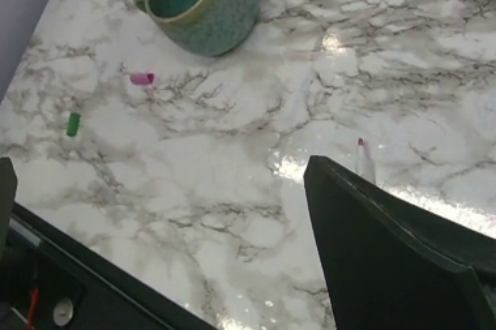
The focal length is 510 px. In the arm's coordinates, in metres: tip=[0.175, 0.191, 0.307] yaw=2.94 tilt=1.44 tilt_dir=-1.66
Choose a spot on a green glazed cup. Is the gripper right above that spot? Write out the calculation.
Green glazed cup: at (214, 12)
Going straight down, the gripper lands at: (432, 299)
Gap right in the picture ≈ -0.115 m
Gap up in the picture ≈ 0.264 m
Picture right, in the arm's axes = (cos(yaw), sin(yaw)) = (cos(2.94), sin(2.94)) = (-0.980, 0.200)
Picture up, in the arm's axes = (-sin(yaw), cos(yaw)) = (-0.200, -0.980)
Move = gap right · picture right + gap up · picture up = -0.115 · (-0.980, 0.200) + 0.264 · (-0.200, -0.980) = (0.060, -0.282) m
New position = tip + move = (0.175, 0.191) + (0.060, -0.282) = (0.235, -0.091) m
Length of the move = √(0.060² + (-0.282)²) = 0.288 m
Lined up (within 0.02 m)? 0.288 ≥ 0.02, so no
